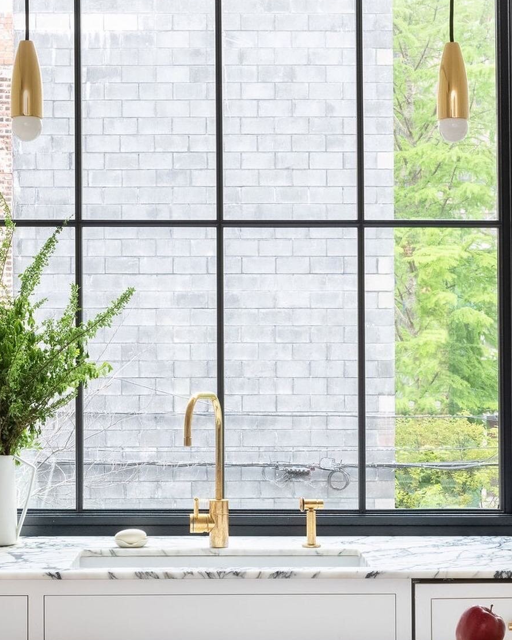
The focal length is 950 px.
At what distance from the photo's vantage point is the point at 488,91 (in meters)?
3.10

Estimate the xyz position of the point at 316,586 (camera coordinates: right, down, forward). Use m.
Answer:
(0.16, 0.69, 2.49)

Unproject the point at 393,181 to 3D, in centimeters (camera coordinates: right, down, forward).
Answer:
(45, -45, 309)

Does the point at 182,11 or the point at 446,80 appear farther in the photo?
the point at 182,11

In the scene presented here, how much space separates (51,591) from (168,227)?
1198mm

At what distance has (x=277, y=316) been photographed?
3.07 m

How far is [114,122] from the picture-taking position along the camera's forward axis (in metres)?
3.04

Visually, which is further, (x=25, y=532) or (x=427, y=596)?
(x=25, y=532)

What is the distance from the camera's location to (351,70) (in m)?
3.07

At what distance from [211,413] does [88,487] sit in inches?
18.1

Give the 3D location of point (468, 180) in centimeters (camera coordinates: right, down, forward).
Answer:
(69, -45, 310)

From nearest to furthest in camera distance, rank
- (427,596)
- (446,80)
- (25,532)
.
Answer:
(446,80), (427,596), (25,532)

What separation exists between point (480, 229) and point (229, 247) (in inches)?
32.2

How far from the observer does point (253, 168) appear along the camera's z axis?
3070 mm

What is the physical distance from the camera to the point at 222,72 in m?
3.06

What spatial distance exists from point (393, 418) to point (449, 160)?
2.81ft

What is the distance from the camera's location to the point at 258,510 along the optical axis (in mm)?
3033

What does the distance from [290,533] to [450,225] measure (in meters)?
1.11

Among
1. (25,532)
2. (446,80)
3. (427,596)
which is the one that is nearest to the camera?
(446,80)

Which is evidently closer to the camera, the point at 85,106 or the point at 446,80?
the point at 446,80

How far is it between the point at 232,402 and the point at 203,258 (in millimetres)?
475

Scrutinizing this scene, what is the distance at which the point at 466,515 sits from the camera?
305 centimetres

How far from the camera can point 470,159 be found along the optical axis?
3.11 meters
